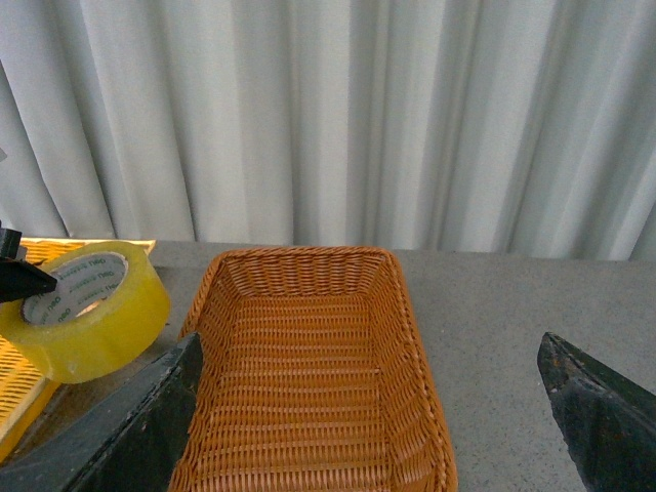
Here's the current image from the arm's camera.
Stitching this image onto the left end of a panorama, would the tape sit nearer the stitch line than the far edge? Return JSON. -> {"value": "no"}
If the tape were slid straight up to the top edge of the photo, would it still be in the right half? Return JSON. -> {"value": "no"}
